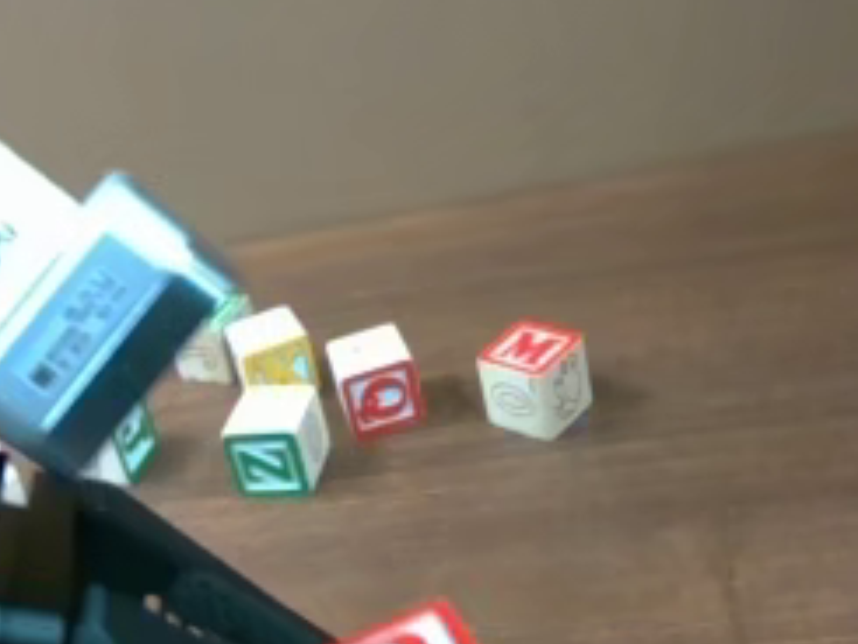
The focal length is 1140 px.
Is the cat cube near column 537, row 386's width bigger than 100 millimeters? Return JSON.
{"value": false}

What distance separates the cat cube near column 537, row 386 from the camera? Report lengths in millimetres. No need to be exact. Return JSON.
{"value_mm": 419}

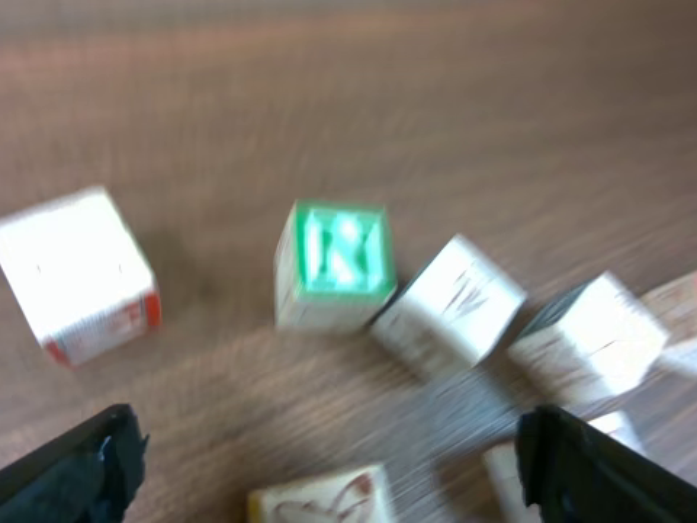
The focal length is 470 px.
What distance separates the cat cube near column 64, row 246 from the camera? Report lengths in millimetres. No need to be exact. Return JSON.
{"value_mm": 119}

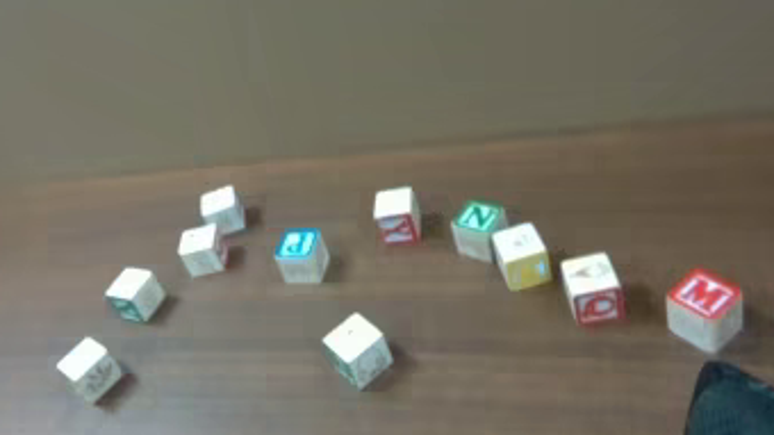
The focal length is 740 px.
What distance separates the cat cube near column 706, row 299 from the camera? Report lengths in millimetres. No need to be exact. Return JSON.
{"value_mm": 425}

